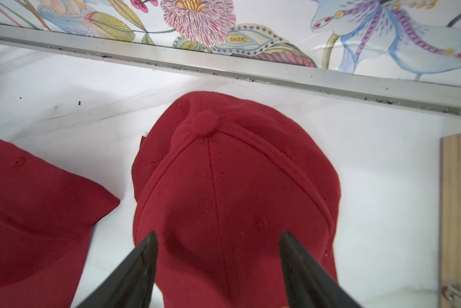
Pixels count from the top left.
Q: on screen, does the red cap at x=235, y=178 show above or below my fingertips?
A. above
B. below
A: A
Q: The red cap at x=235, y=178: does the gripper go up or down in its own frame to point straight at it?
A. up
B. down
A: A
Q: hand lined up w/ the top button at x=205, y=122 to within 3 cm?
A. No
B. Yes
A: A
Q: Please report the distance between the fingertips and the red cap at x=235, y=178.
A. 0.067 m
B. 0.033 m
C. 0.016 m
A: B
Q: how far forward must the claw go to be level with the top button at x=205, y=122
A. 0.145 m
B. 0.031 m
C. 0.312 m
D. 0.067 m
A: B
